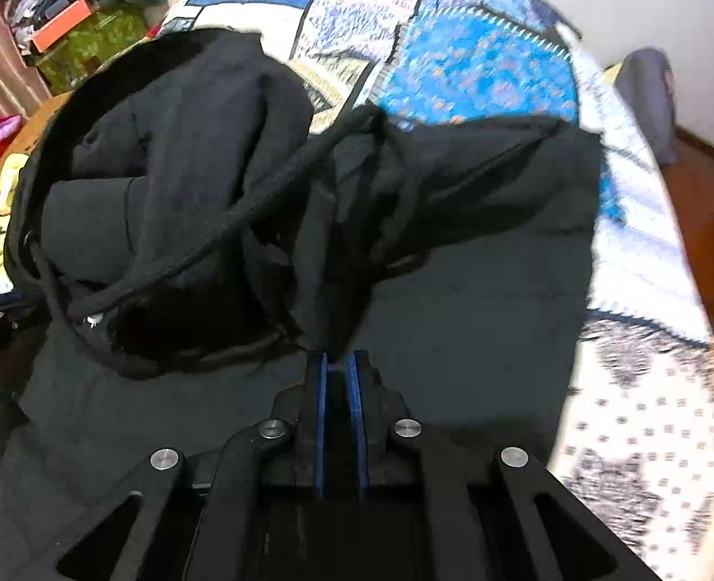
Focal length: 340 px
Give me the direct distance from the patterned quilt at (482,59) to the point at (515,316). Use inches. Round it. around 12 in
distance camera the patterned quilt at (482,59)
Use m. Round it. around 0.30 m
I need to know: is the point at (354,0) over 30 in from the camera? no
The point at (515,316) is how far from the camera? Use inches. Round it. around 7 in
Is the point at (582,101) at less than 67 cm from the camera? yes
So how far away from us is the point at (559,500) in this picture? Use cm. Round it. around 5 cm
